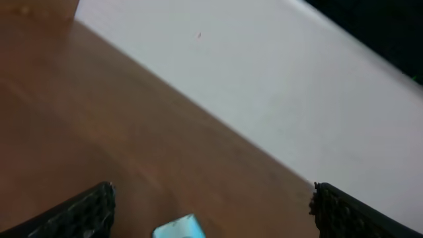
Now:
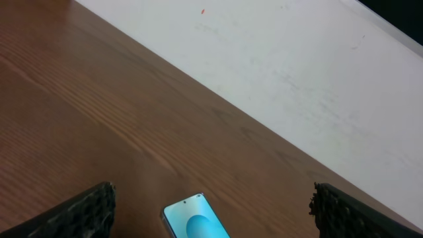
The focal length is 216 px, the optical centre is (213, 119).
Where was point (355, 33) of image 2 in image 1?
[343, 60]
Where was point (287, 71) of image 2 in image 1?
[279, 94]
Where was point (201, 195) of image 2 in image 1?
[191, 216]
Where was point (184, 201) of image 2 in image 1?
[174, 224]
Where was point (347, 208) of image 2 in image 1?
on the gripper
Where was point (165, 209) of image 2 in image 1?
[155, 231]
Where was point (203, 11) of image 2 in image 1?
[199, 35]
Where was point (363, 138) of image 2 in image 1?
[353, 160]
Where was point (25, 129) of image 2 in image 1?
[20, 148]
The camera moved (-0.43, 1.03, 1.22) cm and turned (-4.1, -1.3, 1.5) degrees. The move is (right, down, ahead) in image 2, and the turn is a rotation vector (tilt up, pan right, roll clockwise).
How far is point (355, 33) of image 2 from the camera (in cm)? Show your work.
Same point in image 1: (343, 60)
Lens distortion: small
Without the rotation = (343, 60) rotated by (4.1, 1.3, -1.5) degrees = (351, 38)
Parallax in y = 38 - 33 = 5 px, too small to triangulate
Depth ≈ 49.6 cm
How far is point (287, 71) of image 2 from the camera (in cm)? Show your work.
Same point in image 1: (279, 94)
Lens distortion: small
Without the rotation = (279, 94) rotated by (4.1, 1.3, -1.5) degrees = (284, 76)
Parallax in y = 76 - 71 = 5 px, too small to triangulate
Depth ≈ 55.8 cm
